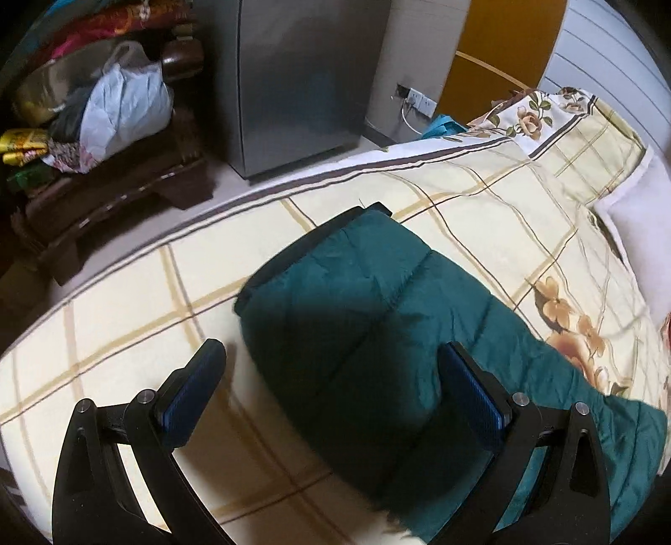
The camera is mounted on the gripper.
Relative to the camera, the spot at pixel 333,202 sits at a depth of 18 cm.
From the spot at pixel 442,286 to the spot at pixel 420,129 it is 116 cm.
The spot at pixel 350,125 lies at roughly 93 cm from the camera.
Of the spot at pixel 442,286 and the spot at pixel 420,129, the more distant from the viewpoint is the spot at pixel 420,129.
The spot at pixel 211,163 appears at a camera distance of 82 cm.
